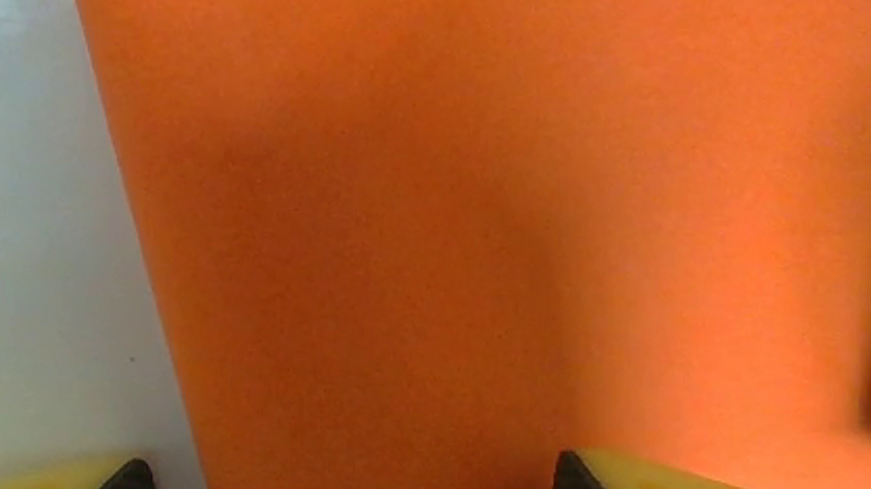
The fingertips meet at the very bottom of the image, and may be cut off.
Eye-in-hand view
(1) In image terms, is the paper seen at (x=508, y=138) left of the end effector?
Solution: nope
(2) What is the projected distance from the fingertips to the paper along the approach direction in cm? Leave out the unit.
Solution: 1.6
